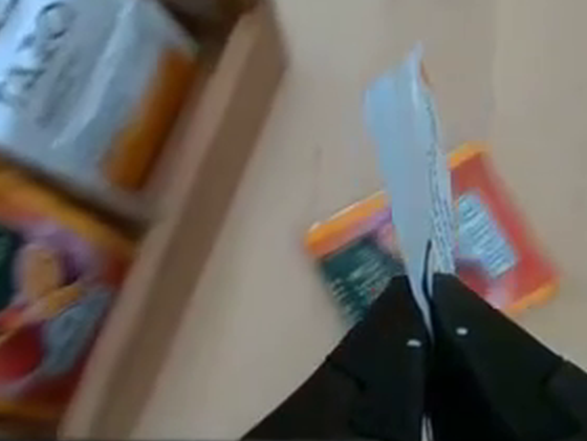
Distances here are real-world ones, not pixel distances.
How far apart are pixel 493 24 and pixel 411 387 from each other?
229 mm

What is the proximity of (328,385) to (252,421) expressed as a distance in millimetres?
184

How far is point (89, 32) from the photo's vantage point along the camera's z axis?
0.203 m

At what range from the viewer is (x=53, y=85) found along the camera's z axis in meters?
0.200

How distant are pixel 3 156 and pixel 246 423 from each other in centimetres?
11.9

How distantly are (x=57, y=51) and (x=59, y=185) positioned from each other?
0.135 feet

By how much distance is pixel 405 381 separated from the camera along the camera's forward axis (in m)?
0.069

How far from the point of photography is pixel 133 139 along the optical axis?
24.0 cm

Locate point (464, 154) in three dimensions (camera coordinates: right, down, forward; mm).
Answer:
(65, -25, 253)

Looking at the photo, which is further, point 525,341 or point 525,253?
point 525,253

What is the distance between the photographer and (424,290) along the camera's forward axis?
9.6 centimetres

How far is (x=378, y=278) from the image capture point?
246 mm

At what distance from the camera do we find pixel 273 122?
26.5cm

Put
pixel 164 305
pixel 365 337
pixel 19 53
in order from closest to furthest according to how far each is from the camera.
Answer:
pixel 365 337 → pixel 19 53 → pixel 164 305

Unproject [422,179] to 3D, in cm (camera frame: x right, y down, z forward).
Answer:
(2.0, -0.6, 10.6)

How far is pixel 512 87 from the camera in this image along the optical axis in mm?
258

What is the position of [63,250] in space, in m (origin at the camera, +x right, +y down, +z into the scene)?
(-0.070, 0.009, 0.217)

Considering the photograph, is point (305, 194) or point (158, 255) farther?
point (305, 194)

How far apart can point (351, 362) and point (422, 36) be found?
0.711 feet

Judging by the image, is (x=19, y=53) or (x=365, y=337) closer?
(x=365, y=337)

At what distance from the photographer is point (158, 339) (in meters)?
0.237

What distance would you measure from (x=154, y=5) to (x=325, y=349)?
0.131 m

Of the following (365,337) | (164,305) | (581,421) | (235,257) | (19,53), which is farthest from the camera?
(235,257)
